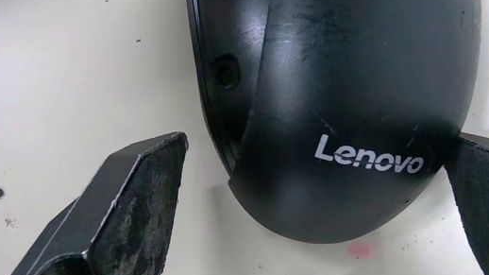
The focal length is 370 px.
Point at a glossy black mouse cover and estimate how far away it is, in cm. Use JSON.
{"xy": [335, 5], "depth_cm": 8.0}
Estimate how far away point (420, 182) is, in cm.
9.1
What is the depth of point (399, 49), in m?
0.082
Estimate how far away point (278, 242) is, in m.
0.110
